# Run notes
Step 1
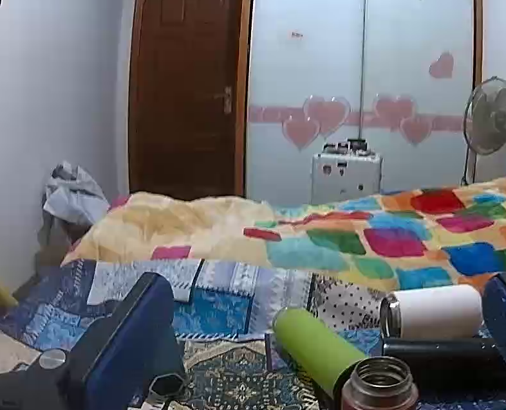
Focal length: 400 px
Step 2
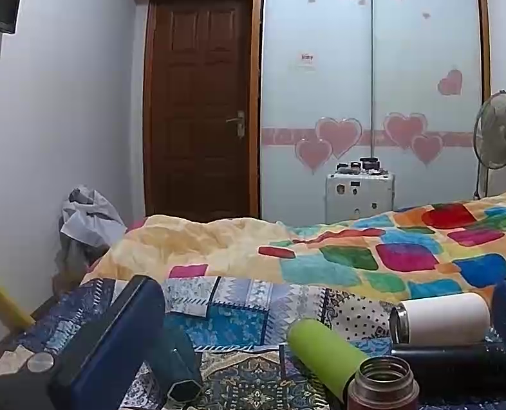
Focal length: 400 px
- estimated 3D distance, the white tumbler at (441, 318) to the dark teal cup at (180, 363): 13.9 inches
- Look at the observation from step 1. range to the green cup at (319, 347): 17.4 inches
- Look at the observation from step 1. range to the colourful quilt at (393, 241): 39.7 inches
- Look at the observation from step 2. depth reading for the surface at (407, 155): 91.9 inches
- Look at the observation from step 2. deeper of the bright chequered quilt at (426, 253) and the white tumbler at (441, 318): The bright chequered quilt
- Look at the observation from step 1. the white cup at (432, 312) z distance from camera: 18.8 inches
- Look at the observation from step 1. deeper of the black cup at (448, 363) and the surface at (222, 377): The surface at (222, 377)
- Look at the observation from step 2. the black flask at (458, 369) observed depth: 15.6 inches
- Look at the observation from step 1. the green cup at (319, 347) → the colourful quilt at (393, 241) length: 25.4 inches
